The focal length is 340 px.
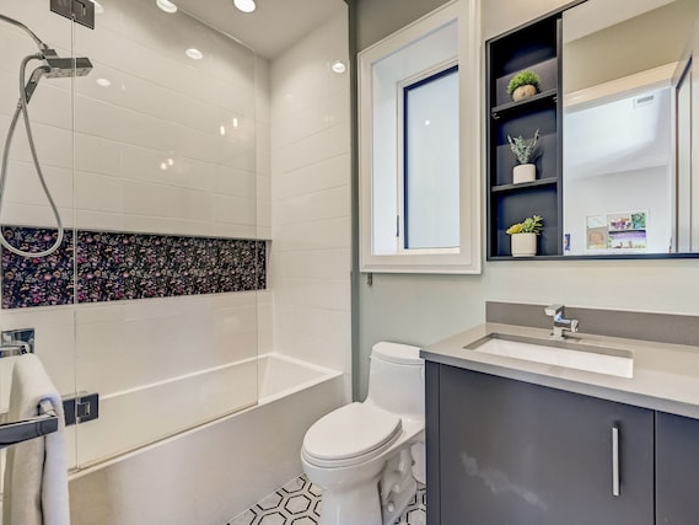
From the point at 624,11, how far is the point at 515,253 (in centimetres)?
96

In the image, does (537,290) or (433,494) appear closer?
(433,494)

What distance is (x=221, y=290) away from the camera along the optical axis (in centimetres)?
236

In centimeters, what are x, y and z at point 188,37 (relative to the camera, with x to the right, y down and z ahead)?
(-98, -137, 211)

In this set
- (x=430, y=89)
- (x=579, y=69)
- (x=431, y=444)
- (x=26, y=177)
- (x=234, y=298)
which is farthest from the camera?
(x=234, y=298)

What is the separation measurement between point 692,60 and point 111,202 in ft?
8.42

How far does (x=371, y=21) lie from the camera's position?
2.02 m

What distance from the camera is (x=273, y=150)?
2626mm

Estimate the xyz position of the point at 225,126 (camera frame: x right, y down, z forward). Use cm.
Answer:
(-82, -91, 230)

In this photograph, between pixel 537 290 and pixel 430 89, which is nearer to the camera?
pixel 537 290

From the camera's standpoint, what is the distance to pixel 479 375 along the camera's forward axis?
0.94 metres

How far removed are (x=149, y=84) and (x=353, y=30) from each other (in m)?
1.25

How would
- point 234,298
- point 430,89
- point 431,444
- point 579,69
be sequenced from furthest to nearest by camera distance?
point 234,298 → point 430,89 → point 579,69 → point 431,444

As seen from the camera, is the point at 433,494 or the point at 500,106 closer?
the point at 433,494

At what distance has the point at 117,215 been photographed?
1903 millimetres

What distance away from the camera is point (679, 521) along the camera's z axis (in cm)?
66

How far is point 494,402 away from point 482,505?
0.96ft

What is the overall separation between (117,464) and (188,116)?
1.88m

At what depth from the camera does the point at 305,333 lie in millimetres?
2384

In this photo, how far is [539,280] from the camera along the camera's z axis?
54.0 inches

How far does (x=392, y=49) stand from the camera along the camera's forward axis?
189 centimetres

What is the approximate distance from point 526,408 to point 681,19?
4.57ft

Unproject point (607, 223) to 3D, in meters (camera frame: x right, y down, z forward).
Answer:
(0.96, -0.15, 1.23)
